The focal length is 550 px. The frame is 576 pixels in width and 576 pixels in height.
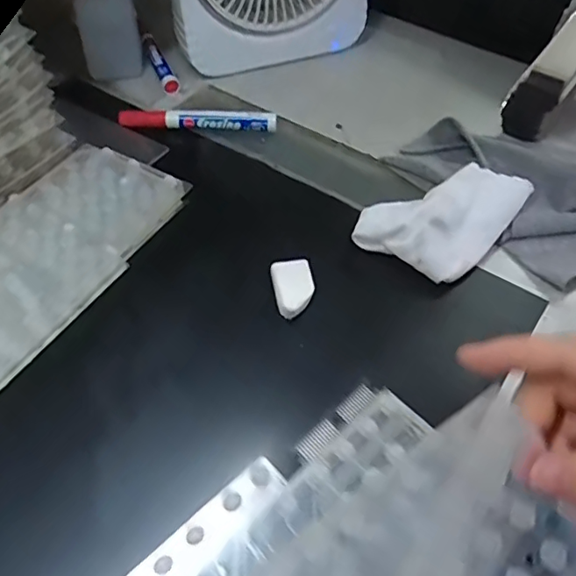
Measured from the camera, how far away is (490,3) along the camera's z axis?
1.835ft

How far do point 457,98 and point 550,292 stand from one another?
230 millimetres

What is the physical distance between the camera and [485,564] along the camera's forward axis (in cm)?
24.6

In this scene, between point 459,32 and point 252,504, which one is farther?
point 459,32

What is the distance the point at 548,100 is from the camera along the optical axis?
452 mm

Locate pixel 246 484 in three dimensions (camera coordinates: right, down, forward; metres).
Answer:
(-0.022, 0.100, 0.292)

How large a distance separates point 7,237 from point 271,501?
261 mm

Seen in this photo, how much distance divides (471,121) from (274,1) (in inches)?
8.50

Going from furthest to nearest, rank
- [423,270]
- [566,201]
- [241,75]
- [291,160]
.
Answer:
[241,75] → [291,160] → [566,201] → [423,270]

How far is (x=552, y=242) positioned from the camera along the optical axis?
407 millimetres

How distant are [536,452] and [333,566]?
0.328 feet

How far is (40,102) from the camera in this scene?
15.91 inches

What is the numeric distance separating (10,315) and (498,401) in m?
0.286

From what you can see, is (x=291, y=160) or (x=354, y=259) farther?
(x=291, y=160)

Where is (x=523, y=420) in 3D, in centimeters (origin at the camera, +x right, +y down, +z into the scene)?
(10.3, 5.7, 25.5)

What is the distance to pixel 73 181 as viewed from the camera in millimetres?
426

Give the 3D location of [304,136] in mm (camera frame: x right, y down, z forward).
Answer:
(15, -137, 490)

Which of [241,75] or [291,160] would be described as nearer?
[291,160]

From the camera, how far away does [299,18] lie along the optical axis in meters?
0.525

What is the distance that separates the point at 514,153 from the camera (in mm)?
437

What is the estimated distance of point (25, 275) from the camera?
1.199 feet

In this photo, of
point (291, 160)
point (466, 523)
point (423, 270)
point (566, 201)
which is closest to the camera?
point (466, 523)

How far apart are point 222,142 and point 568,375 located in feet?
1.101
